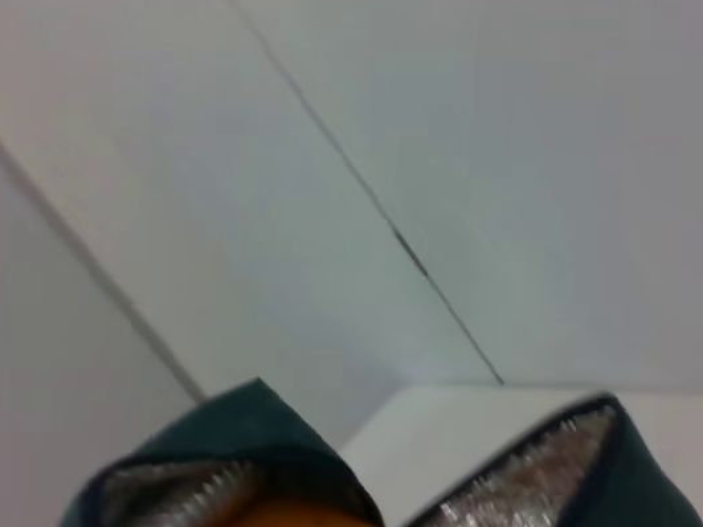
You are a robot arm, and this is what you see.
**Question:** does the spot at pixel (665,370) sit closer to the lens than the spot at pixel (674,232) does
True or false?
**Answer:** False

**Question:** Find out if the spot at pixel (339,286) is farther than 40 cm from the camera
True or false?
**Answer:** True

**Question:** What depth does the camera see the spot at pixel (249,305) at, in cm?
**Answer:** Approximately 90.1 cm

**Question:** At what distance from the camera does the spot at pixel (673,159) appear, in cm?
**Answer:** Approximately 38.3 cm

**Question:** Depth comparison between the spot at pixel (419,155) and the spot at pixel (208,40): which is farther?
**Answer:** The spot at pixel (208,40)

